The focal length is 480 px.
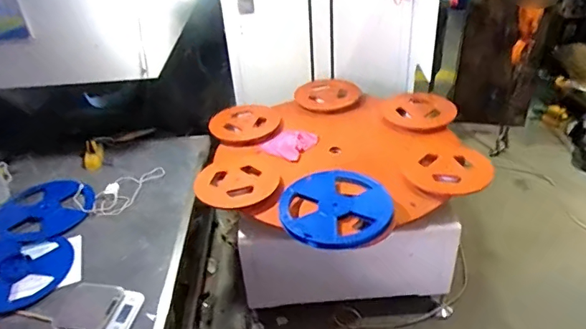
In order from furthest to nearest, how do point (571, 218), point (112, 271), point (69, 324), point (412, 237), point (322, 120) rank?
1. point (571, 218)
2. point (322, 120)
3. point (412, 237)
4. point (112, 271)
5. point (69, 324)

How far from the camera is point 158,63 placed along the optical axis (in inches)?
64.66

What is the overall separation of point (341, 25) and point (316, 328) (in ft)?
3.897

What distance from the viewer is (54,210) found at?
162.4 centimetres

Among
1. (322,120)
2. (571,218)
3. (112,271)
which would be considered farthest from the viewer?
(571,218)

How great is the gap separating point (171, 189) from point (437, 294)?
954 millimetres

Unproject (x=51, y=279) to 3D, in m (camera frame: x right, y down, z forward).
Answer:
(-0.700, 0.332, 1.376)

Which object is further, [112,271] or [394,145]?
[394,145]

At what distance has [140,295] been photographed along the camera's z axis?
4.173 feet

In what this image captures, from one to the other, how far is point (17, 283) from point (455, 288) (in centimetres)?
141.0

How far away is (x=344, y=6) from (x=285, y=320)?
1213 mm

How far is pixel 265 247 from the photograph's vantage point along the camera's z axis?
1.558 metres

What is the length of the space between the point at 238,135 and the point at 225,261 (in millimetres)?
528

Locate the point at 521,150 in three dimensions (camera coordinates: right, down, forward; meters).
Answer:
(1.086, -0.068, 2.319)

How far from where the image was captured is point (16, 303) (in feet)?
4.212

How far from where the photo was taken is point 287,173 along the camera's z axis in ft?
5.050

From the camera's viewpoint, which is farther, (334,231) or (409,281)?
(409,281)

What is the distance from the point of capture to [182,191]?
1612mm

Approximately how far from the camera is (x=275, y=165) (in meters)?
1.607

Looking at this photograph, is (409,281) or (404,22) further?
(404,22)

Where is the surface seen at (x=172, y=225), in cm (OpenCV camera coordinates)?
(-36.6, 18.5, 145.5)

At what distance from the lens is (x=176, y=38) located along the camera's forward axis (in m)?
1.965

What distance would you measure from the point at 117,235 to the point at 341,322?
2.621 ft
